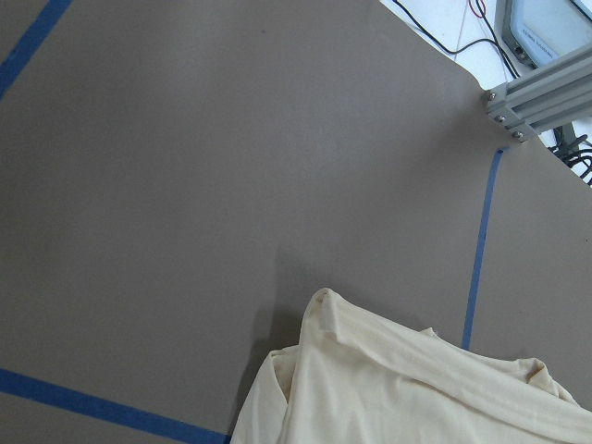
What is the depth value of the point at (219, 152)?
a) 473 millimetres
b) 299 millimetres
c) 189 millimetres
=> b
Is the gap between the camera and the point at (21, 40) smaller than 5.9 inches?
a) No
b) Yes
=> a
